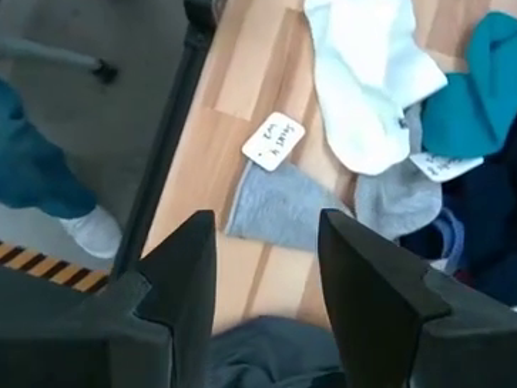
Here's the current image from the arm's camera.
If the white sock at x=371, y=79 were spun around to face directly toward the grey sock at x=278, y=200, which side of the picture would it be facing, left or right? left
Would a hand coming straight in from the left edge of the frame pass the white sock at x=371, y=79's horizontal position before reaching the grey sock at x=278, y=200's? no
